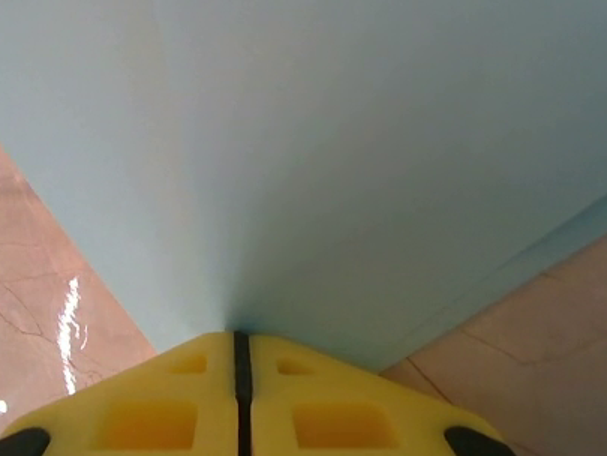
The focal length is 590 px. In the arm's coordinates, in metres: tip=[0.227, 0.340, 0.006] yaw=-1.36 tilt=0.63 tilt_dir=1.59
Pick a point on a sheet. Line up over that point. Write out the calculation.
Sheet: pixel (364, 51)
Going straight down, the gripper lands at: (252, 359)
Error right in the picture ≈ 0.016 m
Error up in the picture ≈ 0.052 m
Picture right, in the arm's axes = (cos(yaw), sin(yaw)) = (cos(-1.36), sin(-1.36)) = (0.209, -0.978)
Picture up, in the arm's axes = (-sin(yaw), cos(yaw)) = (0.978, 0.209)
Move = error right × picture right + error up × picture up = 0.016 × (0.209, -0.978) + 0.052 × (0.978, 0.209) = (0.054, -0.005) m
New position = tip + move = (0.227, 0.340) + (0.054, -0.005) = (0.281, 0.335) m
Length of the move = √(0.054² + (-0.005)²) = 0.054 m
Lined up before moving (within 0.02 m)? 0.054 ≥ 0.02, so no
